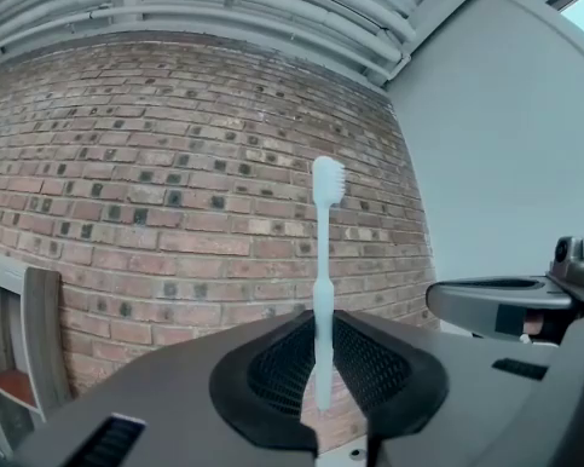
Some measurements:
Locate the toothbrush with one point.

x=324, y=281

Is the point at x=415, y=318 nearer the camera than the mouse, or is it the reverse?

Not found

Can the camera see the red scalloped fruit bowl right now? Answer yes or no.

No

